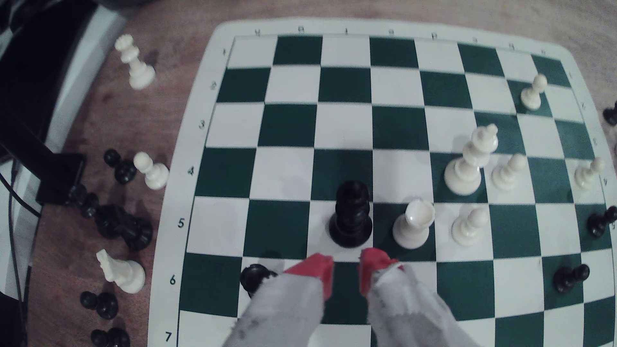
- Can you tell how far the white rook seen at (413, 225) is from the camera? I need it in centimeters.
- 19.4 cm
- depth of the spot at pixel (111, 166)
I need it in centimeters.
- 22.9 cm
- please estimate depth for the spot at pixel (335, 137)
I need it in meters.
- 0.255 m
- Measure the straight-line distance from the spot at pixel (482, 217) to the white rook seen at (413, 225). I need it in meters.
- 0.043 m
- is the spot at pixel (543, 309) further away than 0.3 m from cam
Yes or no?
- no
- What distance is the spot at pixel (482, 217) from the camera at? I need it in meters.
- 0.201 m
